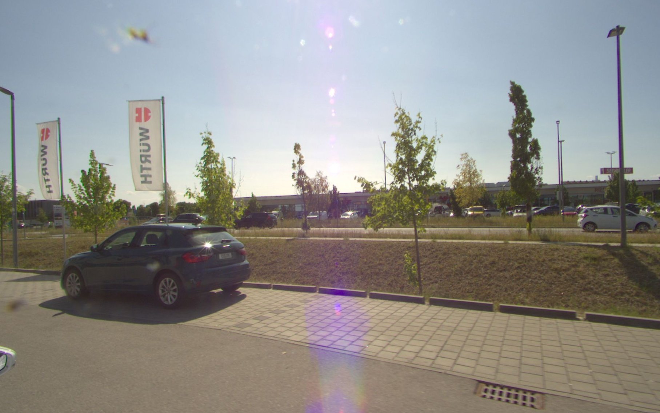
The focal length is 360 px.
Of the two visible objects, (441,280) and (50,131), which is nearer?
(441,280)

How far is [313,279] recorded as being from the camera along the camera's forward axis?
45.8 ft

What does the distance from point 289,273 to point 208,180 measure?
4.84m

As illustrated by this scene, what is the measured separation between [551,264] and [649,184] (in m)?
89.9

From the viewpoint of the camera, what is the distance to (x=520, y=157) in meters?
16.6

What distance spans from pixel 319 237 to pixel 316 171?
25.8 m

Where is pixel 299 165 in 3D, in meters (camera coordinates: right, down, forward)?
(-1.92, -2.48, 22.71)

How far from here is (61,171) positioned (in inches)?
733

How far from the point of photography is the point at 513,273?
11.7 metres

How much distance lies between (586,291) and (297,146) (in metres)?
16.7

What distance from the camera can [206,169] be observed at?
13880 millimetres

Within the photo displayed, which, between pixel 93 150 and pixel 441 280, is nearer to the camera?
pixel 441 280

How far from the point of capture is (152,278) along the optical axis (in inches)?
244

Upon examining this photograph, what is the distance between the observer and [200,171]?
14058mm

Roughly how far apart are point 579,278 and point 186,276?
11200 millimetres

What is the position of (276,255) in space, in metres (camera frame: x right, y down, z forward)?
(-2.40, 2.13, 15.99)

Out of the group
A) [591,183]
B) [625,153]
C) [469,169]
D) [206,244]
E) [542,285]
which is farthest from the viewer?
[591,183]

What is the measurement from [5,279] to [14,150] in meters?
5.19

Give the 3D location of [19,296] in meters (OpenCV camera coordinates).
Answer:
(-6.56, 1.82, 7.55)

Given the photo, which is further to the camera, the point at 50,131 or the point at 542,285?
the point at 50,131

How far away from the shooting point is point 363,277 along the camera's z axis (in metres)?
13.5

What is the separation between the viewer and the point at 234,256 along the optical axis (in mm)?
6869

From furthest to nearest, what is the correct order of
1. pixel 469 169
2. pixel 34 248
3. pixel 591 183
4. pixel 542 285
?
pixel 591 183, pixel 469 169, pixel 34 248, pixel 542 285
